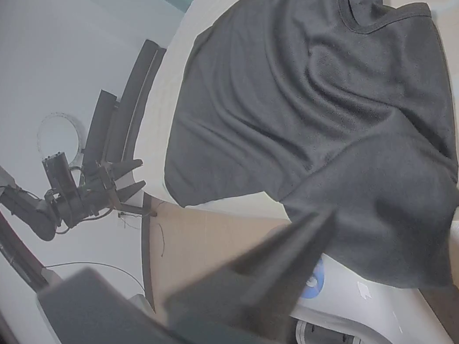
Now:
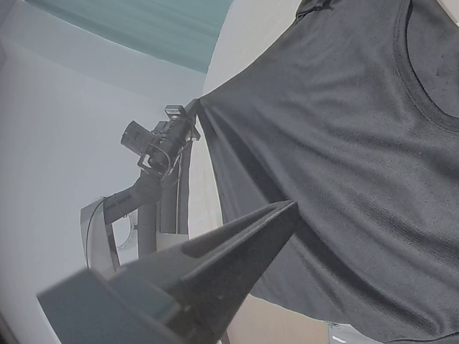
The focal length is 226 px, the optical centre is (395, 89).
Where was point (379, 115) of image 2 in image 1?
[317, 25]
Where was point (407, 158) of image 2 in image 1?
[325, 49]
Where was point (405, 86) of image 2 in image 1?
[339, 7]
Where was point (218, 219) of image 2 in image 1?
[167, 127]
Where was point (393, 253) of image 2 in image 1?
[296, 113]
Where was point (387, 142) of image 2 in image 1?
[317, 40]
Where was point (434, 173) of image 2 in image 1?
[338, 57]
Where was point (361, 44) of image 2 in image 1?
out of view
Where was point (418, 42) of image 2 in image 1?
out of view
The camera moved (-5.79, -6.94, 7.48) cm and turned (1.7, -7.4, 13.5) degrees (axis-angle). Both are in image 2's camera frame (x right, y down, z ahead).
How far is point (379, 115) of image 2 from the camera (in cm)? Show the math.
Same point in image 1: (317, 25)
Lens distortion: small
With the camera's turn undone = (317, 25) rotated by (-1.7, 7.4, -13.5) degrees = (337, 50)
Disparity in y = 50 − 115 = -65 px
Pixels from centre = 50 − 89 = -39 px
Depth = (focal length × move down − pixels from centre × move ahead) ÷ disparity = (226 × (-6.94) − (-39) × 7.48) ÷ (-65) = (-1568.44 − (-291.72)) ÷ (-65) = -1276.72 ÷ (-65) = 19.6 cm
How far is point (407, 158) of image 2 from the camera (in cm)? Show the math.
Same point in image 1: (325, 49)
Lens distortion: small
With the camera's turn undone = (325, 49) rotated by (-1.7, 7.4, -13.5) degrees = (350, 70)
Disparity in y = 70 − 158 = -88 px
Pixels from centre = 70 − 89 = -19 px
Depth = (focal length × move down − pixels from centre × move ahead) ÷ disparity = (226 × (-6.94) − (-19) × 7.48) ÷ (-88) = (-1568.44 − (-142.12)) ÷ (-88) = -1426.32 ÷ (-88) = 16.2 cm
